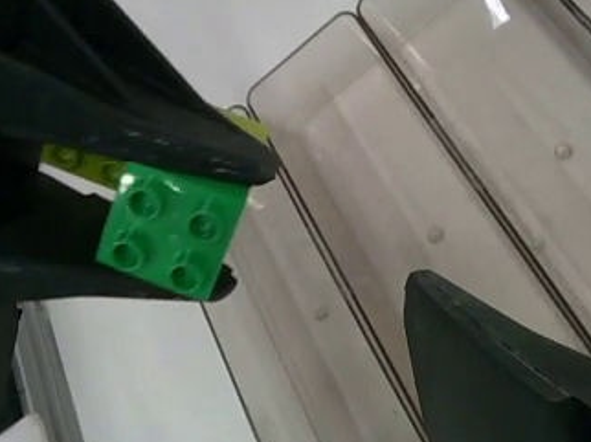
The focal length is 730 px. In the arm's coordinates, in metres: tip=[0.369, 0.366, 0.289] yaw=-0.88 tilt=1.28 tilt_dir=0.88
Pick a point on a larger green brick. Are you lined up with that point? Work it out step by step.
Larger green brick: pixel (171, 222)
Going straight down, the gripper lands at: (504, 386)
Offset right in the picture: about -0.024 m
Offset up in the picture: about 0.023 m
Picture right, in the arm's axes = (cos(yaw), sin(yaw)) = (cos(-0.88), sin(-0.88)) = (0.637, -0.771)
Picture up, in the arm's axes = (-sin(yaw), cos(yaw)) = (0.771, 0.637)
Move = offset right * picture right + offset up * picture up = -0.024 * (0.637, -0.771) + 0.023 * (0.771, 0.637) = (0.002, 0.033) m
New position = tip + move = (0.369, 0.366) + (0.002, 0.033) = (0.371, 0.399) m
Distance to move = sqrt(0.002^2 + 0.033^2) = 0.033 m
Lined up (within 0.02 m)? 0.033 >= 0.02, so no
